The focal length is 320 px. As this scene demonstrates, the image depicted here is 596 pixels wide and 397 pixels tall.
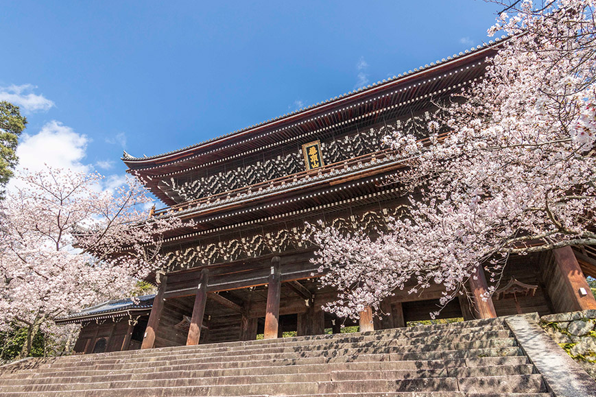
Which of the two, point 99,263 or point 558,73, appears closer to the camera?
point 558,73

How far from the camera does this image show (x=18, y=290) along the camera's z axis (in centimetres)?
1088

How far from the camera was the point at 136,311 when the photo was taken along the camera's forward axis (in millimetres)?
14329

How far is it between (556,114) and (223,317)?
14.1 meters

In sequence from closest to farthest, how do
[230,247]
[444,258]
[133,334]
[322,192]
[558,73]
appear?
1. [558,73]
2. [444,258]
3. [322,192]
4. [230,247]
5. [133,334]

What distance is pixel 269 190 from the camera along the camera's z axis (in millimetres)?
9395

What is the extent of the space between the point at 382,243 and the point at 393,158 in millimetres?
2369

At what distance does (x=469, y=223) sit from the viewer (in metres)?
6.23

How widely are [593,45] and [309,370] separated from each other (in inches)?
241

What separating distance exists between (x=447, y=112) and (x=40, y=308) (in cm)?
1551

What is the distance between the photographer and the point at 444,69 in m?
10.1

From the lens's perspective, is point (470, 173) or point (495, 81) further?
point (495, 81)

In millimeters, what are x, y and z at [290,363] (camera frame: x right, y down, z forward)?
(-139, 3091, 5964)

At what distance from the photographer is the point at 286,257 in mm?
10135

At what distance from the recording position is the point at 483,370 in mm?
4116

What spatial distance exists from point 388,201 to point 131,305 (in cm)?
1333

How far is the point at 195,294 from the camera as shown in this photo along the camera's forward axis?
11.4 meters

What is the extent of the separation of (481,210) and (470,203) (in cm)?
39

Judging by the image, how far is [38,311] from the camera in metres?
10.7

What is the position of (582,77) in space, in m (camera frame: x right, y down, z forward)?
(4.09, -1.73, 4.48)

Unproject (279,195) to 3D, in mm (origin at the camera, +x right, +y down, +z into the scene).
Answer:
(-518, -99, 8974)

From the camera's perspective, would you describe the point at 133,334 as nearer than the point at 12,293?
No

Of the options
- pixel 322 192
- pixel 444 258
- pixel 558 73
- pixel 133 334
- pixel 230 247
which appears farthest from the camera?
pixel 133 334
